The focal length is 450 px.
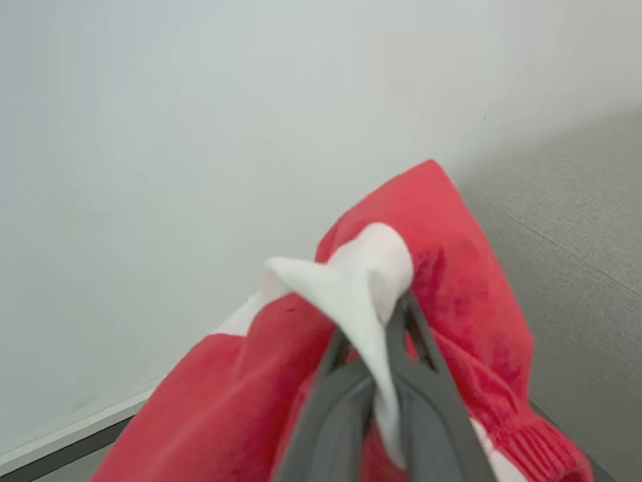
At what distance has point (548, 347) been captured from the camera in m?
0.520

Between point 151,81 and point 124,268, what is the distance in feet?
0.758

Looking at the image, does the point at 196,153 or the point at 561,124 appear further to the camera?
the point at 561,124

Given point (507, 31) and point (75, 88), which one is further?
point (507, 31)

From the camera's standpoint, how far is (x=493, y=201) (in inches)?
23.42

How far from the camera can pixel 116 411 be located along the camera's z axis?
68.1cm

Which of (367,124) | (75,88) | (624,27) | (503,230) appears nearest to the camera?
(75,88)

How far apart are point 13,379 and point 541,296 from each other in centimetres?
66.7

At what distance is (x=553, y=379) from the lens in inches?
20.82

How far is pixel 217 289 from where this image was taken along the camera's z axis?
677 mm

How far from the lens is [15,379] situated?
0.591 m

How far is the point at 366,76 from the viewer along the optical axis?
0.623 meters

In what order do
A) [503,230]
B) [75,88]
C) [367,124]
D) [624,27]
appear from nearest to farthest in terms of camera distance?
1. [75,88]
2. [503,230]
3. [367,124]
4. [624,27]

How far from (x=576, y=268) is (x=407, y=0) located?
0.407 meters

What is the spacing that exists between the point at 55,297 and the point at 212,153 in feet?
0.841

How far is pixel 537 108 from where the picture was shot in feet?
2.687

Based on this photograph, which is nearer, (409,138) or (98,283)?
(98,283)

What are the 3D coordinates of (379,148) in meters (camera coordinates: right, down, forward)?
(0.091, -0.142, 0.693)

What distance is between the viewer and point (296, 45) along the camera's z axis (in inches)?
22.02

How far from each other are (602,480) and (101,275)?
28.52 inches

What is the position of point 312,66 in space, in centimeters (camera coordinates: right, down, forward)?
(-0.9, -21.9, 58.3)

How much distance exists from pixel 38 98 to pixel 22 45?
0.048m

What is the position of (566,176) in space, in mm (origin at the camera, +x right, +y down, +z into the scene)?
(331, -88, 578)
